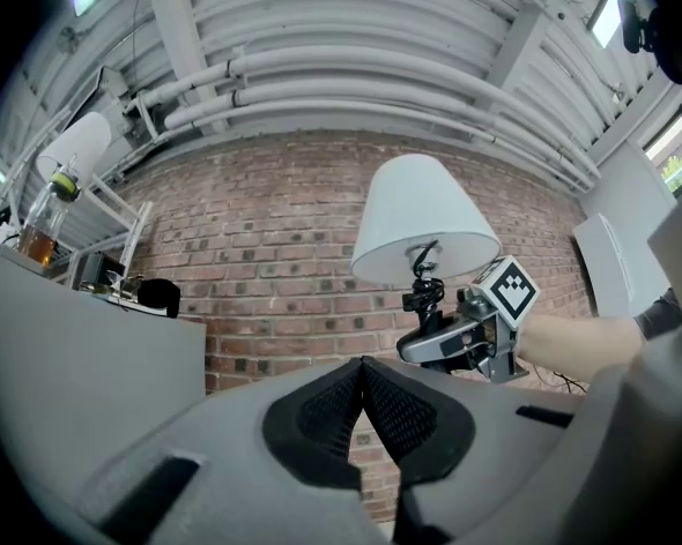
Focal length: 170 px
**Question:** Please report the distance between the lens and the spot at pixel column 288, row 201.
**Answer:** About 64.4 centimetres.

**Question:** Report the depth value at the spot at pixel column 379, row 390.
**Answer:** About 8.2 centimetres.

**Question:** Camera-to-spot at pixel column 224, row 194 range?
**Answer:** About 65.9 centimetres.

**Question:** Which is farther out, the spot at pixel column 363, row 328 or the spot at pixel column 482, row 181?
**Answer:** The spot at pixel column 482, row 181.

